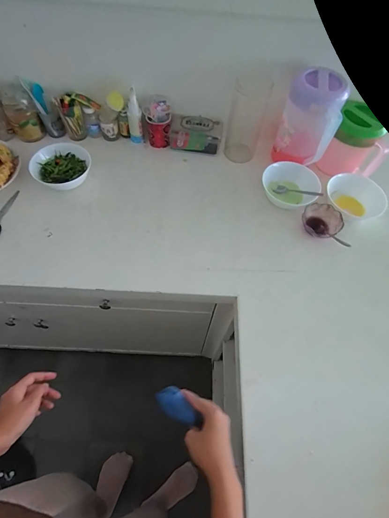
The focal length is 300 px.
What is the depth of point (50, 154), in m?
0.747
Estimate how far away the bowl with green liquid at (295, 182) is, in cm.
78.2
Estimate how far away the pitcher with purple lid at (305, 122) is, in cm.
75.1
